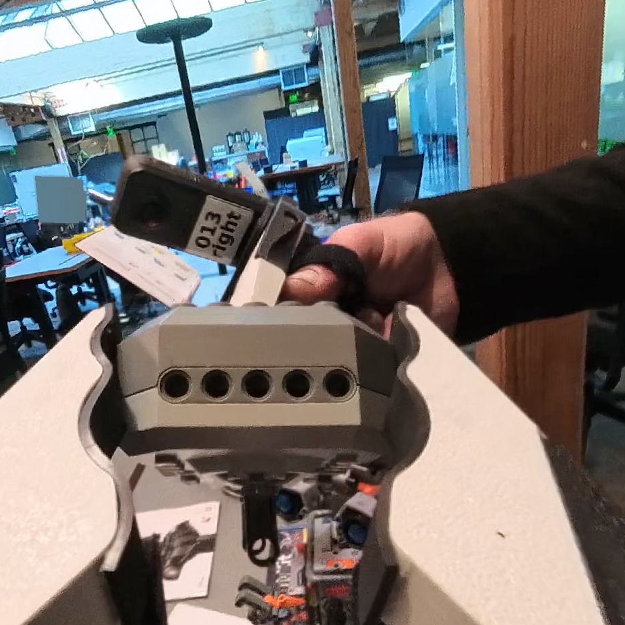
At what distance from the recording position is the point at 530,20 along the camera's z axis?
991 millimetres

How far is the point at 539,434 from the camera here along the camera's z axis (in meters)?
0.093

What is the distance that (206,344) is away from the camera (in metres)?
0.103

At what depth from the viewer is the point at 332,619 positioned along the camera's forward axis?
18.88 inches

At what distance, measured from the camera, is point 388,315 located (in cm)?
29.6

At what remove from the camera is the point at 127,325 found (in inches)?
187.62

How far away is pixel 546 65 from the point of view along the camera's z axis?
3.314ft

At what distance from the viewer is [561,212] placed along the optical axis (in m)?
0.335
